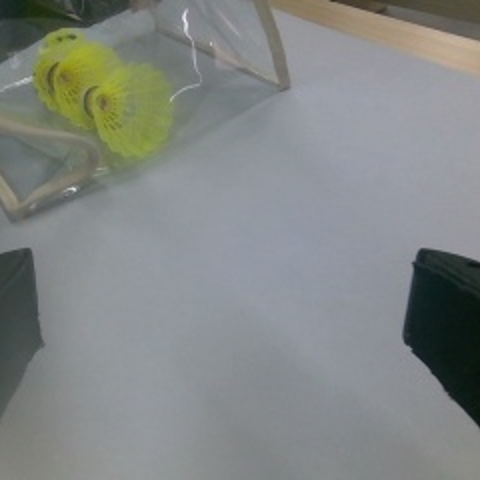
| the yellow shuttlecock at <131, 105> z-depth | 0.33 meters |
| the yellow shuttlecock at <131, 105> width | 0.06 meters |
